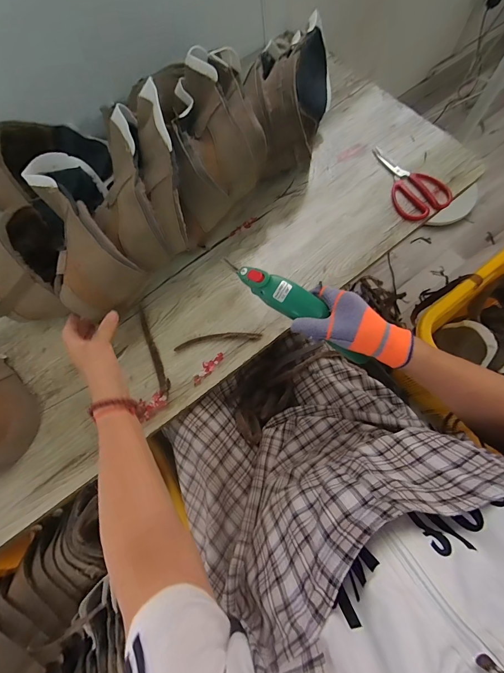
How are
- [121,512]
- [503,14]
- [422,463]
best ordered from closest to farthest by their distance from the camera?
[422,463] → [121,512] → [503,14]

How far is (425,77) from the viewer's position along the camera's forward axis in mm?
1425

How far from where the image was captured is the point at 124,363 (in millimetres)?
539

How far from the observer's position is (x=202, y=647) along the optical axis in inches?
9.44

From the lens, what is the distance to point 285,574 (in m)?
0.267

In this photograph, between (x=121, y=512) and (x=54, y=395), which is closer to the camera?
(x=121, y=512)

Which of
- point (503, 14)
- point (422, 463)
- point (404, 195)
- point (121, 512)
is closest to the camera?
point (422, 463)

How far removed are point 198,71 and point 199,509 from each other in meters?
0.676

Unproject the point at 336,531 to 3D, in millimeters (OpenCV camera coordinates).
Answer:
(65, 151, 250)

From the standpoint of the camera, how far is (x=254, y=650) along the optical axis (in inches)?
9.00

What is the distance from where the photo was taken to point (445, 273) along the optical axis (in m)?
1.142

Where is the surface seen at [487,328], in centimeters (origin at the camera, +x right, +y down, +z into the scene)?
(65.9, -2.4, 89.4)

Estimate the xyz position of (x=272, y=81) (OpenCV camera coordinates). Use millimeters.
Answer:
(34, -421, 522)

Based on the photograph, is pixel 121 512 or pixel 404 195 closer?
pixel 121 512

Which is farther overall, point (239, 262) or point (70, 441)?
point (239, 262)

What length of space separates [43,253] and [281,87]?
49.3 cm

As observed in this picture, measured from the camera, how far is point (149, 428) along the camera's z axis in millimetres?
499

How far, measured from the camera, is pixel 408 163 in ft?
2.213

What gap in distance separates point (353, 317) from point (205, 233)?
30.4 cm

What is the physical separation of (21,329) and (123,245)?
0.270 meters

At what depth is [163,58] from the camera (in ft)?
2.200

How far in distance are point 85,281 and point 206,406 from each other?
263 millimetres

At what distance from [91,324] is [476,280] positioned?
771 mm
